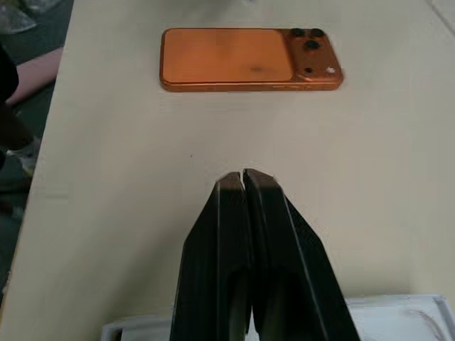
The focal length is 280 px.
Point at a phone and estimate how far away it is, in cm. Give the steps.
Location: (242, 60)
Edge pixels: (160, 59), (337, 59)
Span in the image = 337 - 160 = 177 px
Physical span ≈ 15.4 cm
Distance from the camera = focal length · physical span / span in the image = 280 · 15.4 / 177 = 24.4 cm
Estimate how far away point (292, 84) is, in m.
0.232
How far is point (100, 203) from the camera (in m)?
0.183
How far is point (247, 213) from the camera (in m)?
0.070
